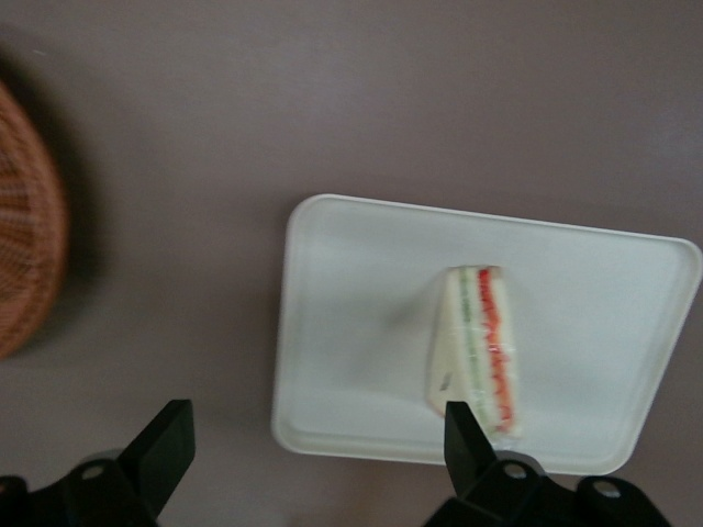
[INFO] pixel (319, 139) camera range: 35 cm
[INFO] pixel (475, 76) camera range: 34 cm
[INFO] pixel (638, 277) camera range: 39 cm
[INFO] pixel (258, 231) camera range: 37 cm
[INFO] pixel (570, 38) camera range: 33 cm
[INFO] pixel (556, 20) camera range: 33 cm
